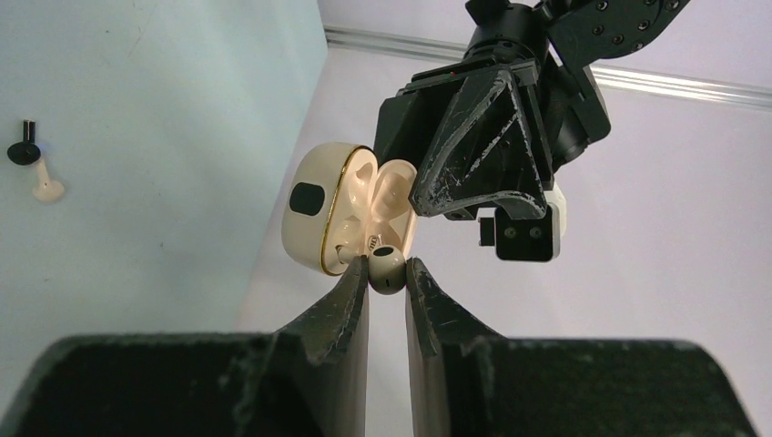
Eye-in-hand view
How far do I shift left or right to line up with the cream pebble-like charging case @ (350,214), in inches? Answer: left by 0.6 in
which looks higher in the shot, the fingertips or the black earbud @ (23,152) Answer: the black earbud @ (23,152)
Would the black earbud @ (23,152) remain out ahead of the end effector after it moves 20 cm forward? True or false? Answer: false
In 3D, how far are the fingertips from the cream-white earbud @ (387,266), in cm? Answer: 1.3 cm
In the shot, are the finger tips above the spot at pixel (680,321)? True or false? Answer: true
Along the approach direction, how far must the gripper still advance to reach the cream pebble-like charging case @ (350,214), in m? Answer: 0.016 m
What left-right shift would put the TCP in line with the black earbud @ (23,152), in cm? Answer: left by 24.4 cm
